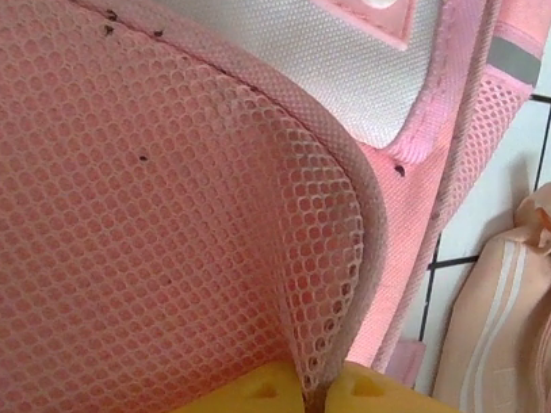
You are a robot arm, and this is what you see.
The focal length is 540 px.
(1) Which sits closer to the camera, the surface at x=84, y=362 or the surface at x=465, y=243, in this frame?
Solution: the surface at x=84, y=362
(2) From this vantage point, how far off is the surface at x=23, y=8?
Solution: about 80 mm
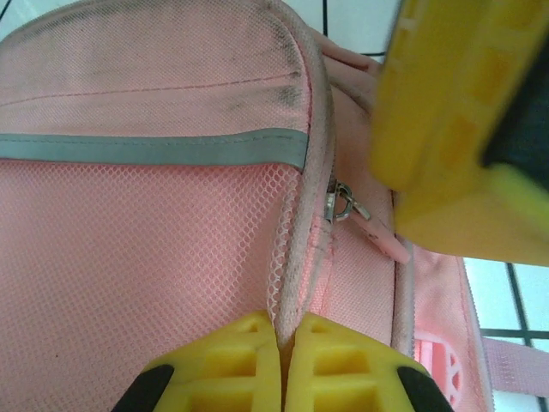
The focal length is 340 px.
(3) Which sits closer to the camera, the surface at x=245, y=367 or the surface at x=240, y=40, in this frame?
Solution: the surface at x=245, y=367
(4) From this vantage point, how far off is the surface at x=142, y=374?
Solution: about 62 mm
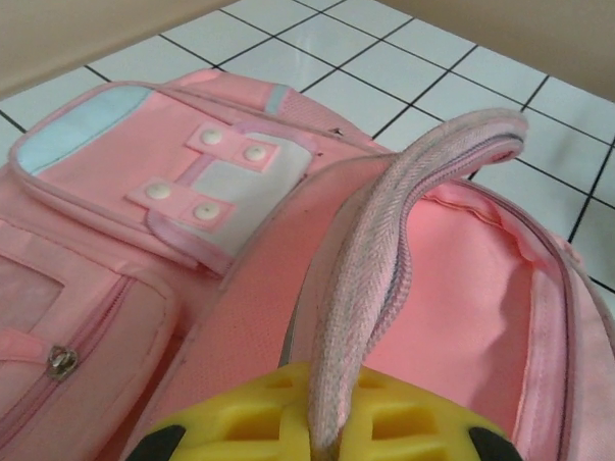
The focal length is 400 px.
(5) Which sits closer to the camera, the surface at x=512, y=148 or the surface at x=447, y=458, in this frame?
Solution: the surface at x=447, y=458
(6) From this vantage point, how far off is the surface at x=92, y=162?
Solution: about 248 mm
